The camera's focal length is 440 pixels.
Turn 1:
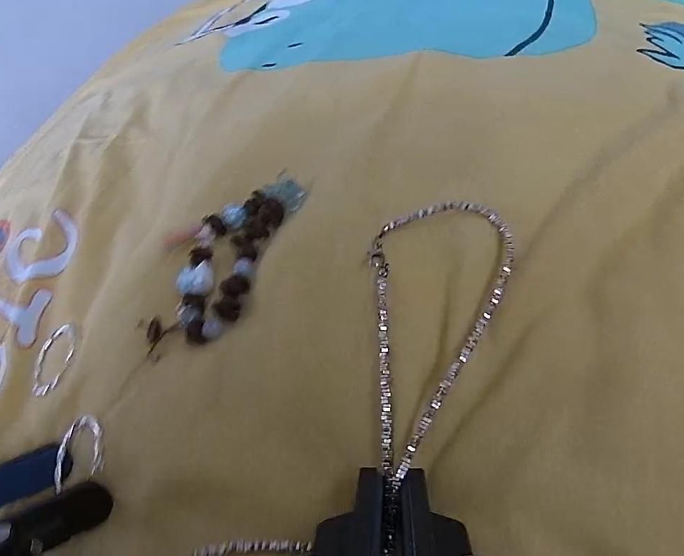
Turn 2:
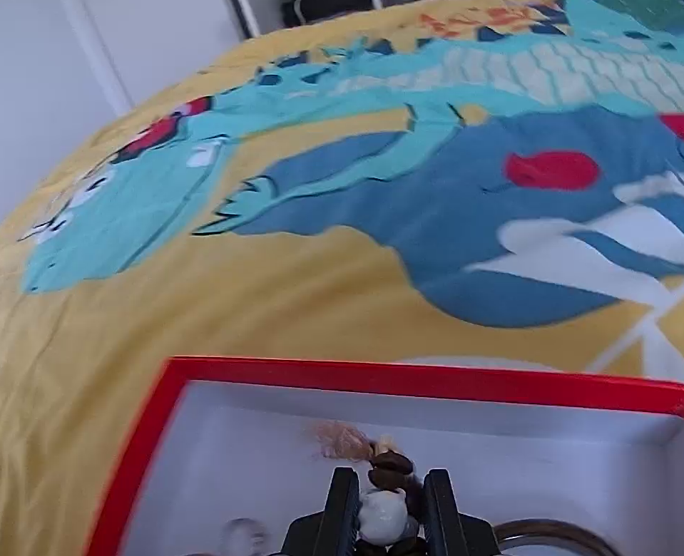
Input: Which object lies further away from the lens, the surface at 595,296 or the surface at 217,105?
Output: the surface at 217,105
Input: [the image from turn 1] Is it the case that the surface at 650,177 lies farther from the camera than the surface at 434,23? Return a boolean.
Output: false
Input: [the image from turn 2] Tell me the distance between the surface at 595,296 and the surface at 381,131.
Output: 23.9 cm
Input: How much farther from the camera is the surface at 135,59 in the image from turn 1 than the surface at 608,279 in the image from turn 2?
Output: 38.1 cm
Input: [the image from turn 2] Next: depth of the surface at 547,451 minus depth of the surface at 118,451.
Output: -6.6 cm
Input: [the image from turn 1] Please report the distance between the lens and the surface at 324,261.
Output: 15.7 cm
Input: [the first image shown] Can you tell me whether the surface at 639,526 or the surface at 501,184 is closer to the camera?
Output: the surface at 639,526
